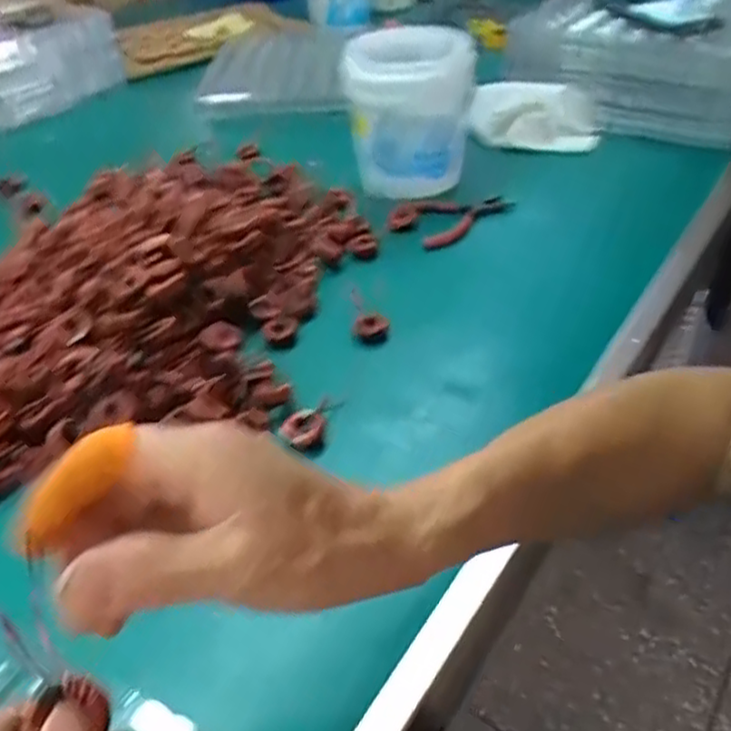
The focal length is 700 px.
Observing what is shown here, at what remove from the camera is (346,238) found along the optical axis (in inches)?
25.19

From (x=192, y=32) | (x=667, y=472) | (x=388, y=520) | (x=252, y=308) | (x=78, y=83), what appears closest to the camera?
(x=388, y=520)

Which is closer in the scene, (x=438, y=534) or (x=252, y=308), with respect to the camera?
(x=438, y=534)

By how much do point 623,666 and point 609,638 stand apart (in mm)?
43

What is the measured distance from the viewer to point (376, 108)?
2.192ft

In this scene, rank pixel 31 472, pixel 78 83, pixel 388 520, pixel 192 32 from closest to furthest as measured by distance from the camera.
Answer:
1. pixel 388 520
2. pixel 31 472
3. pixel 78 83
4. pixel 192 32

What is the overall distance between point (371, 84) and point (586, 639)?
881mm

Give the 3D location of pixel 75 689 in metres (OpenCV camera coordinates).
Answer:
(-0.092, 0.103, 0.224)

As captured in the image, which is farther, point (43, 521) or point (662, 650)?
point (662, 650)

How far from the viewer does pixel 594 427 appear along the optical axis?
310 mm

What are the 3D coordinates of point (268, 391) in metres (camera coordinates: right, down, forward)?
(-0.067, 0.018, 0.485)

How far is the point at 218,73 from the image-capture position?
3.322ft

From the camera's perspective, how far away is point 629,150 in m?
0.82

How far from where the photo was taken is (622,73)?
2.428 ft

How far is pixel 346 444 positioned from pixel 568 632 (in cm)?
80.1

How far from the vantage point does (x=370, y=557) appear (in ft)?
0.84

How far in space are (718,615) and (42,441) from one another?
3.585 ft

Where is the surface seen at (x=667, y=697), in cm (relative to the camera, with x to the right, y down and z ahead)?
(44.7, 49.3, 104.2)

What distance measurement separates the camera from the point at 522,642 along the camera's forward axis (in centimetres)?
109.2

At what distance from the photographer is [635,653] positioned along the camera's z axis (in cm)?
108.9

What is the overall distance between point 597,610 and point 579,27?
0.85m

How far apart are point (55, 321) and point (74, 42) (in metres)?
0.66

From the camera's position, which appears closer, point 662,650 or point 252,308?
point 252,308
